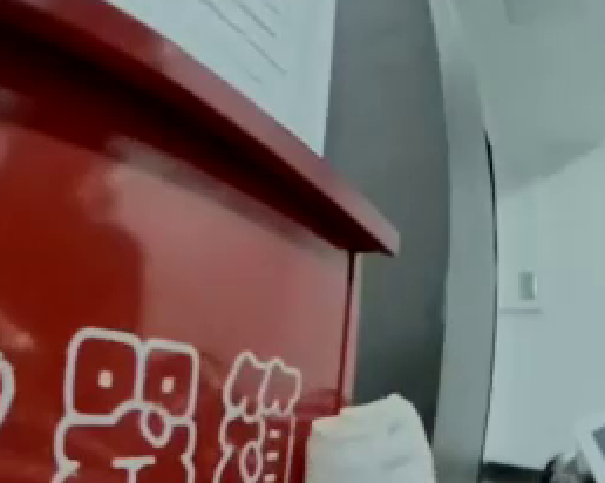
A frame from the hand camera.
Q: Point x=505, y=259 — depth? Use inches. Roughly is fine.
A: Close to 104 in.
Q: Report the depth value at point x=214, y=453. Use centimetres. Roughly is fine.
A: Approximately 11 cm.
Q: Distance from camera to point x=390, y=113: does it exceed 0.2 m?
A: yes
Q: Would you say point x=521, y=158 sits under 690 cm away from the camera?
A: yes
